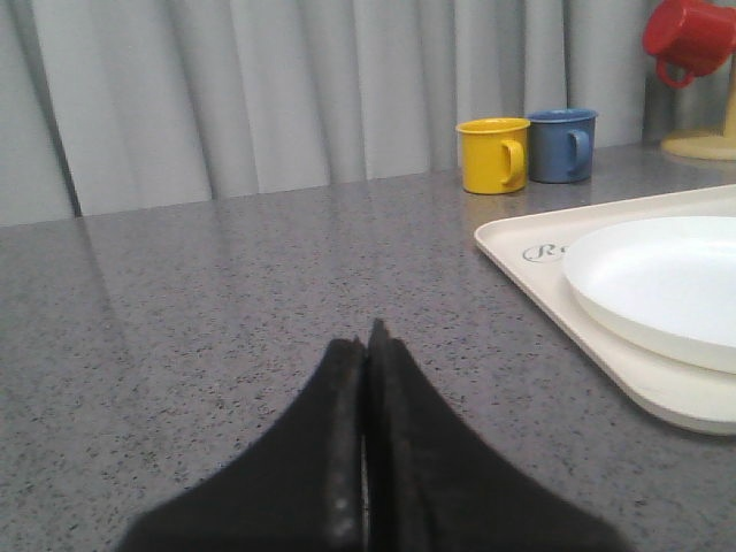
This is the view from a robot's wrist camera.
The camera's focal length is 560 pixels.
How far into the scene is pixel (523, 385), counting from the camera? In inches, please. About 10.9 in from the camera.
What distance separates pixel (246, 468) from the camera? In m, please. I'd say 0.070 m.
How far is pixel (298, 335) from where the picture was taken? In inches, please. Its depth is about 13.8 in.
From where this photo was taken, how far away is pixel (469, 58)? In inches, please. I'd say 26.4 in.
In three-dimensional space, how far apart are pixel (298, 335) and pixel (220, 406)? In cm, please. They're about 7.5 cm apart.
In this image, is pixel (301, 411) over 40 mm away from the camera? yes
